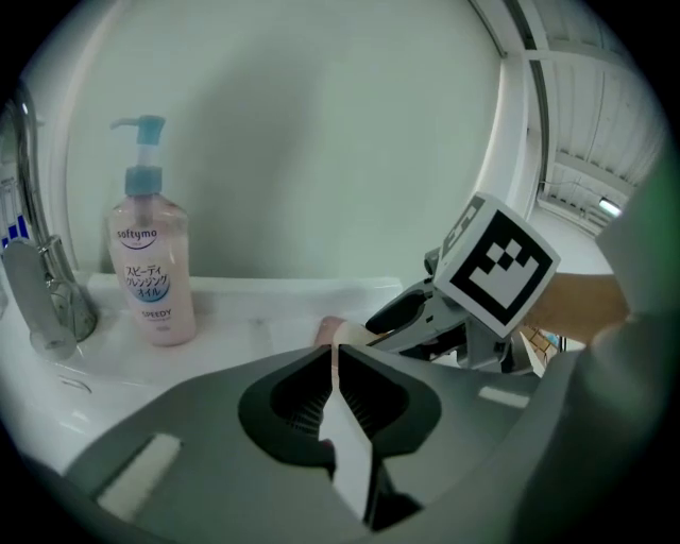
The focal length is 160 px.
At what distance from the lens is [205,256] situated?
0.289 metres

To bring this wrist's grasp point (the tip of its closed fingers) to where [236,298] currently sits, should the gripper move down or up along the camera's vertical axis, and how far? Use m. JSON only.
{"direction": "up", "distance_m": 0.021}

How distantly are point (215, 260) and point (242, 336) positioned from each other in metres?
0.240

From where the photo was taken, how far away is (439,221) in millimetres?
691

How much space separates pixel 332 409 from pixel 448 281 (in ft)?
0.528

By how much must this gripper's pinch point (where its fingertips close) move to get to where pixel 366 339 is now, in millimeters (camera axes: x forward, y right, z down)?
(91, 29, 39)

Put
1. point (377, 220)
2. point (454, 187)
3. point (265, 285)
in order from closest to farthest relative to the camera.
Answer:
point (265, 285) < point (377, 220) < point (454, 187)

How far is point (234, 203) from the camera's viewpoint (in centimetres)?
27.6

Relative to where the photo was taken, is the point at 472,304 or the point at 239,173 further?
the point at 239,173

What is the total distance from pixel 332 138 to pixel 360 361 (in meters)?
0.414

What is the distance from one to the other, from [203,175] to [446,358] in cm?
53.0

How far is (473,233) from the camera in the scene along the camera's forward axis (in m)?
0.070

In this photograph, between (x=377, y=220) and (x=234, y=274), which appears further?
(x=377, y=220)

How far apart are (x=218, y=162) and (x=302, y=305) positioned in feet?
0.998

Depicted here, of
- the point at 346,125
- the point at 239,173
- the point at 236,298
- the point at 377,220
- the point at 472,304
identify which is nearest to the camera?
the point at 472,304

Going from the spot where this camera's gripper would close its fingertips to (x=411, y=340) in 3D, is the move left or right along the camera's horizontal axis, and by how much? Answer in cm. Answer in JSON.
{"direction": "right", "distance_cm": 5.2}

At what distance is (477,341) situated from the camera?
9.2 cm

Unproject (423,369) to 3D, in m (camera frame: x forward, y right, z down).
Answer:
(0.066, 0.042, 0.049)

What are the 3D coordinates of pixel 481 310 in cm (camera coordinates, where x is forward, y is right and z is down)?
(7.4, 8.4, 2.4)

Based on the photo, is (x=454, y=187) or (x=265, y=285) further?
(x=454, y=187)

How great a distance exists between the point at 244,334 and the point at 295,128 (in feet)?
1.235

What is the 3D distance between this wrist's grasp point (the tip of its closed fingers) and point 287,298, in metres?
0.119

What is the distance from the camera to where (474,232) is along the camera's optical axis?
69 millimetres

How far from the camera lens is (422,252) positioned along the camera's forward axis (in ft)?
2.442

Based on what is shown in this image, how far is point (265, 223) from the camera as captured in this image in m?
0.330

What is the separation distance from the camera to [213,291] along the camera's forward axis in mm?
150

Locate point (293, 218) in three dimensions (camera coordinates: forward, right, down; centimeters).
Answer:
(35.9, -10.4, -12.2)
